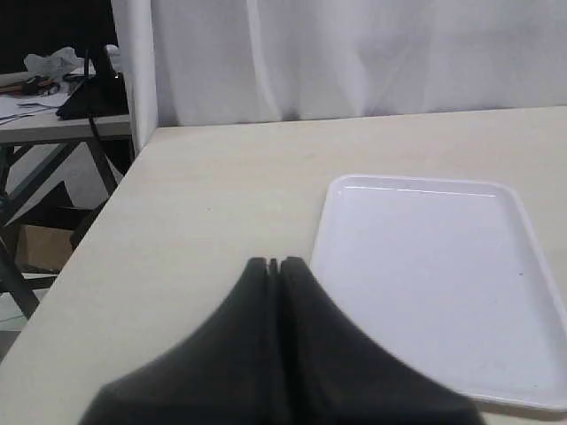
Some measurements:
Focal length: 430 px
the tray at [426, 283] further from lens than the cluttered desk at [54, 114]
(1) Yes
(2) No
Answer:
(2)
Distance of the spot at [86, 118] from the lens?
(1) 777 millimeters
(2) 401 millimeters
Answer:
(1)
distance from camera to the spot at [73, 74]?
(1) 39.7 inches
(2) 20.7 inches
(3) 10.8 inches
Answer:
(1)
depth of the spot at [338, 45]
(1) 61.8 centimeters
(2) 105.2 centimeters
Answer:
(1)
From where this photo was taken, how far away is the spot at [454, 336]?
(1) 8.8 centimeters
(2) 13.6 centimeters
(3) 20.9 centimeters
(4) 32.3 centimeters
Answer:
(4)
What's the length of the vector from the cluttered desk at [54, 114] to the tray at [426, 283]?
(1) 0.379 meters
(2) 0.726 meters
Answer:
(2)
